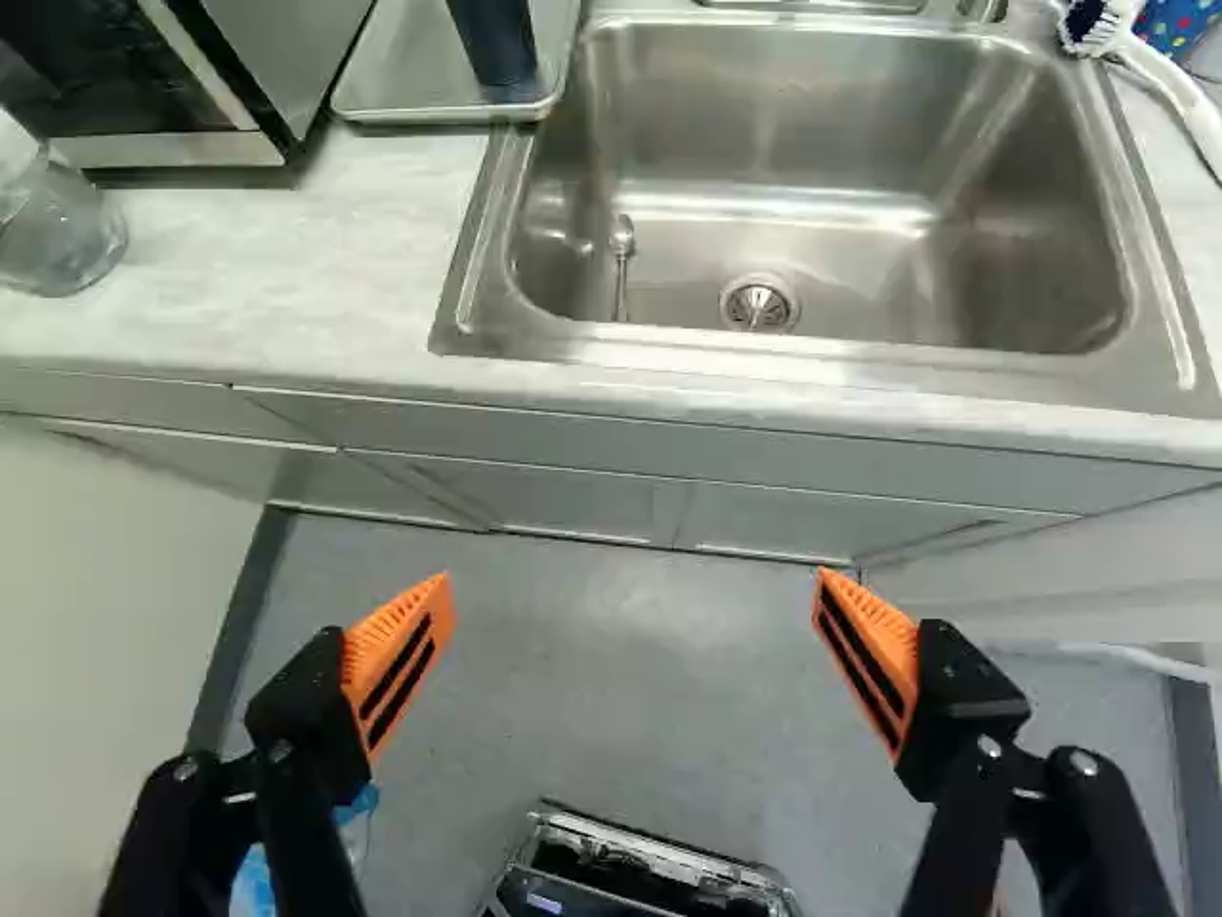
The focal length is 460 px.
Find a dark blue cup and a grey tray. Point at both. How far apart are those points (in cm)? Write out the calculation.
Dark blue cup: pixel (499, 42), depth ≈ 44.2 cm
Grey tray: pixel (403, 71), depth ≈ 48.4 cm
Offset across the image ≈ 11.6 cm
Depth offset = 48.4 - 44.2 = 4.2 cm
Straight-line distance = sqrt(offset across the image^2 + depth offset^2) = sqrt(11.6^2 + 4.2^2) = 12.3 cm
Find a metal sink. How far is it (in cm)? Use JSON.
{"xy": [957, 211], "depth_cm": 62.1}
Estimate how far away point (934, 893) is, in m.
0.078
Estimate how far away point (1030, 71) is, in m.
0.476
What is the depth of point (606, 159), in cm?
63.5
